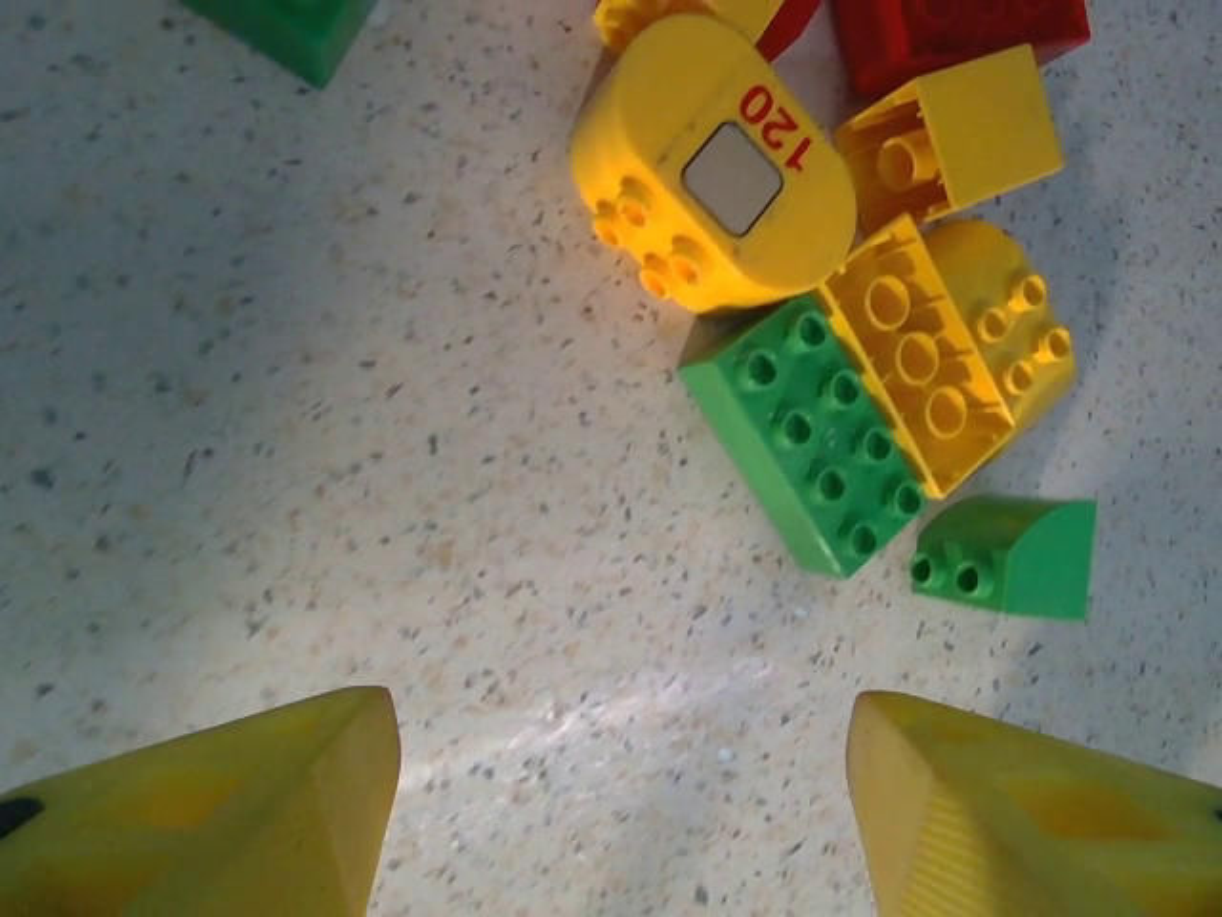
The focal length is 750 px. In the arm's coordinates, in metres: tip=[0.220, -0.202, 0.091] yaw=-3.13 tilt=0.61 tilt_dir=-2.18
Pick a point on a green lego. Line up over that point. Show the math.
Green lego: at (778, 390)
Going straight down, the gripper lands at: (489, 612)
Gap right in the picture ≈ 0.062 m
Gap up in the picture ≈ 0.050 m
Picture right, in the arm's axes = (cos(yaw), sin(yaw)) = (cos(-3.13), sin(-3.13)) = (-1.000, -0.012)
Picture up, in the arm's axes = (-sin(yaw), cos(yaw)) = (0.012, -1.000)
Move = gap right * picture right + gap up * picture up = 0.062 * (-1.000, -0.012) + 0.050 * (0.012, -1.000) = (-0.061, -0.051) m
Goal = tip + move = (0.220, -0.202) + (-0.061, -0.051) = (0.159, -0.253) m
Distance to move = sqrt((-0.061)^2 + (-0.051)^2) = 0.080 m
Lined up already (within 0.02 m)? 0.080 >= 0.02, so no
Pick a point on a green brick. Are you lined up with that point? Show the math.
Green brick: at (308, 37)
Going straight down, the gripper lands at: (489, 612)
Gap right in the picture ≈ -0.040 m
Gap up in the picture ≈ 0.113 m
Picture right, in the arm's axes = (cos(yaw), sin(yaw)) = (cos(-3.13), sin(-3.13)) = (-1.000, -0.012)
Picture up, in the arm's axes = (-sin(yaw), cos(yaw)) = (0.012, -1.000)
Move = gap right * picture right + gap up * picture up = -0.040 * (-1.000, -0.012) + 0.113 * (0.012, -1.000) = (0.041, -0.113) m
Goal = tip + move = (0.220, -0.202) + (0.041, -0.113) = (0.261, -0.315) m
Distance to move = sqrt(0.041^2 + (-0.113)^2) = 0.120 m
Lined up (within 0.02 m)? 0.120 >= 0.02, so no
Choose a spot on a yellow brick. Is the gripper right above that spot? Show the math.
Yellow brick: at (965, 134)
Going straight down, the gripper lands at: (489, 612)
Gap right in the picture ≈ 0.104 m
Gap up in the picture ≈ 0.112 m
Picture right, in the arm's axes = (cos(yaw), sin(yaw)) = (cos(-3.13), sin(-3.13)) = (-1.000, -0.012)
Picture up, in the arm's axes = (-sin(yaw), cos(yaw)) = (0.012, -1.000)
Move = gap right * picture right + gap up * picture up = 0.104 * (-1.000, -0.012) + 0.112 * (0.012, -1.000) = (-0.103, -0.113) m
Goal = tip + move = (0.220, -0.202) + (-0.103, -0.113) = (0.117, -0.315) m
Distance to move = sqrt((-0.103)^2 + (-0.113)^2) = 0.153 m
Lined up (within 0.02 m)? 0.153 >= 0.02, so no
